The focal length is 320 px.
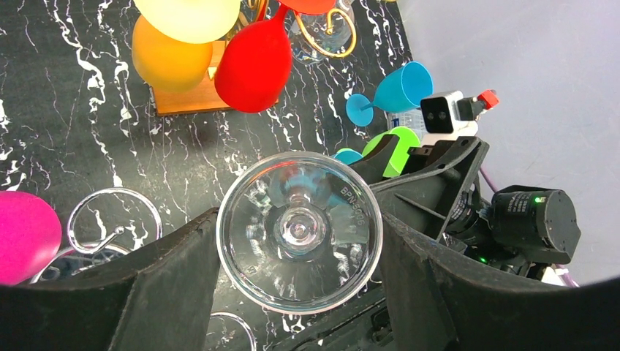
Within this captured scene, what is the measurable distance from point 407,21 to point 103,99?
73.8cm

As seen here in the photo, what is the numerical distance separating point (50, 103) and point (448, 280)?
560 mm

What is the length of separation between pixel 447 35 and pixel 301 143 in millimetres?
462

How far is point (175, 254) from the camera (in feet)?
0.301

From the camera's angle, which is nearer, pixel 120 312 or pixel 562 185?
pixel 120 312

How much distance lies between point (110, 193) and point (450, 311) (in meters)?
0.512

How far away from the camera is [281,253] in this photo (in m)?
0.140

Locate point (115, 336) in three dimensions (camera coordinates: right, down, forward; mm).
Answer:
(-38, 32, 64)

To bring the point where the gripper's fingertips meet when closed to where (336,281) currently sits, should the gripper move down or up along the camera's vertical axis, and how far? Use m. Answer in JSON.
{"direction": "down", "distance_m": 0.026}

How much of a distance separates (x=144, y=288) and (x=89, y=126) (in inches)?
19.42

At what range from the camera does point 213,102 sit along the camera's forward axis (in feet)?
1.763

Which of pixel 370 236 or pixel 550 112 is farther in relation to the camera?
pixel 550 112

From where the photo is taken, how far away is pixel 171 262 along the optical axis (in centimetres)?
8.9

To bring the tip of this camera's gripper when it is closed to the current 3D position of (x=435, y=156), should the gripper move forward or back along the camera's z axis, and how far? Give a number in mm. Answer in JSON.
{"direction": "forward", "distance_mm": 165}

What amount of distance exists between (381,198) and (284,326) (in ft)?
1.364

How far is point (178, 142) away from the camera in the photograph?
522 millimetres

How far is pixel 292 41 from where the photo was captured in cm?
63.9

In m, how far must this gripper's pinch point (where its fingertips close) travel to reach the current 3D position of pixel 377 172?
0.235

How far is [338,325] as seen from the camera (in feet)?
2.064

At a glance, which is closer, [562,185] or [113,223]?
[113,223]

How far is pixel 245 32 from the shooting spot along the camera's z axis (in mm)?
331

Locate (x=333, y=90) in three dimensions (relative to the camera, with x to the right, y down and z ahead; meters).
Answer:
(0.064, -0.191, 0.683)

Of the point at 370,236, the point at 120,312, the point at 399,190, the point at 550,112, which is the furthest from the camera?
the point at 550,112

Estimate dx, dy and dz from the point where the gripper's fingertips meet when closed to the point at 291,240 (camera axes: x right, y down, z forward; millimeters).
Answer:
(-3, 10, -9)

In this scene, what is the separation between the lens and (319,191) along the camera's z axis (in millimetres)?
140

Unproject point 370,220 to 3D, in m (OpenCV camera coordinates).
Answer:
(0.028, 0.018, 0.134)

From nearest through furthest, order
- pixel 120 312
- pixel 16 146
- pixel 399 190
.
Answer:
pixel 120 312, pixel 399 190, pixel 16 146
